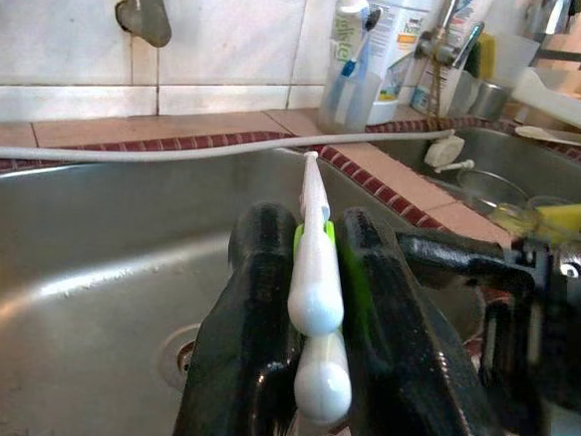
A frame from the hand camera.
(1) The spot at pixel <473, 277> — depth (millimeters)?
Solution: 169
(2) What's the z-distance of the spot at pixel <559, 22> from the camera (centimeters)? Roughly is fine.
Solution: 49
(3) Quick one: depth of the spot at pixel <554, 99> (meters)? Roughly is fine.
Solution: 0.73
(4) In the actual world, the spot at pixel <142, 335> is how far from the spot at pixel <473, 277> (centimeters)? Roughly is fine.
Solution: 35
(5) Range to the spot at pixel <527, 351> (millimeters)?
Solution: 167
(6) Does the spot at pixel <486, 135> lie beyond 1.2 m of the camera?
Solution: no
